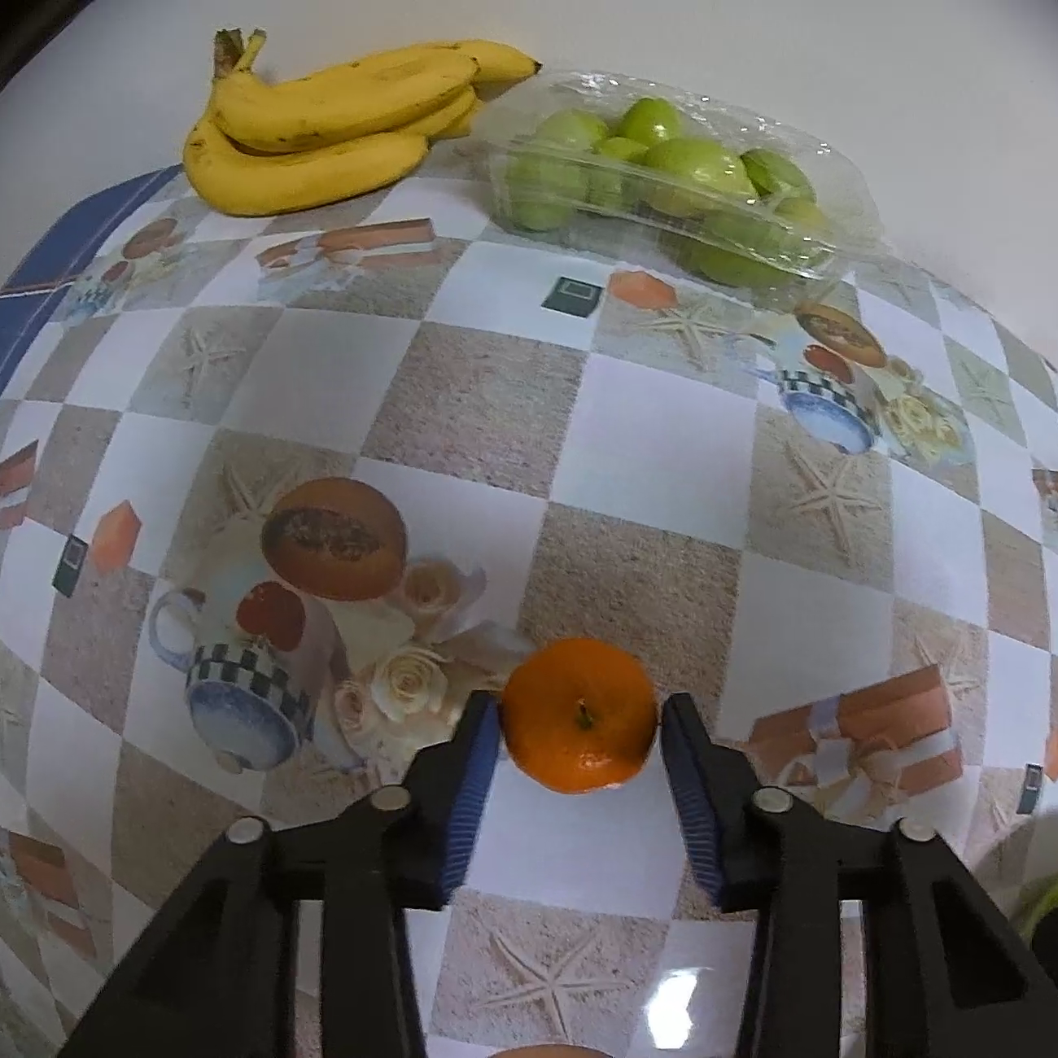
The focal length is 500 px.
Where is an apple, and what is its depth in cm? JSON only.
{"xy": [695, 159], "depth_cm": 16.1}
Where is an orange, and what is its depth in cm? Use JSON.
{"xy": [577, 710], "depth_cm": 11.1}
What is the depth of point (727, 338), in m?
0.187
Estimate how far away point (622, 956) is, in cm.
12.2
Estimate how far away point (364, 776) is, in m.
0.130
